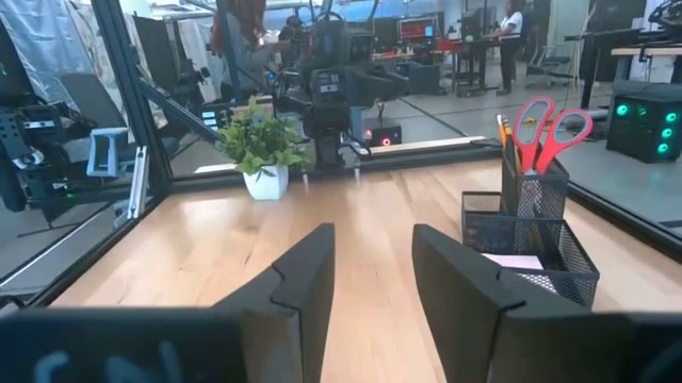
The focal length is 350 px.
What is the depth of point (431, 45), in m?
4.134
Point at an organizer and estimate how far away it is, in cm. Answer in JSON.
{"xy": [503, 234], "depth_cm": 40.7}
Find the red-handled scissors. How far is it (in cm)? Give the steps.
Location: (538, 107)
Edge pixels: (524, 106), (561, 150)
Size in the image = √((561 − 524)² + (150 − 106)²) = 57 px
Real size ≈ 7.2 cm
Distance = focal length × real size / size in the image = 350 × 7.2 / 57 = 44.2 cm
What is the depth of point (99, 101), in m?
2.550
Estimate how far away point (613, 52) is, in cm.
315.6
